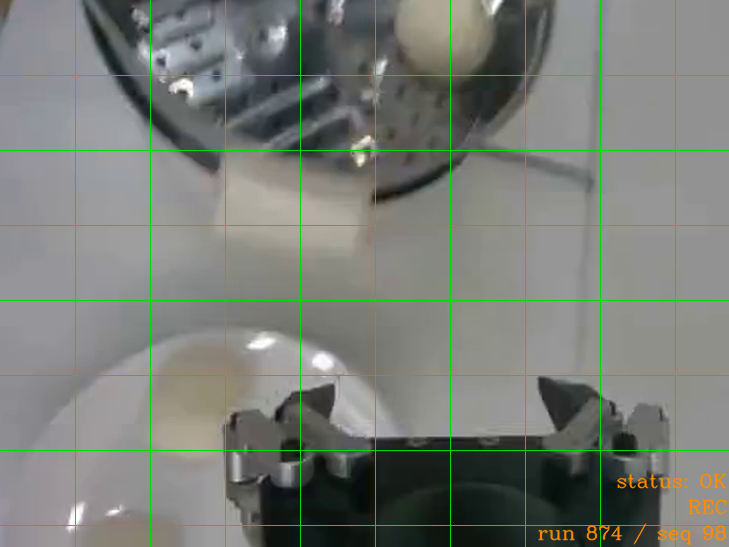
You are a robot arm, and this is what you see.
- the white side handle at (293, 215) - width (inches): 2
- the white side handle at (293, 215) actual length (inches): 3
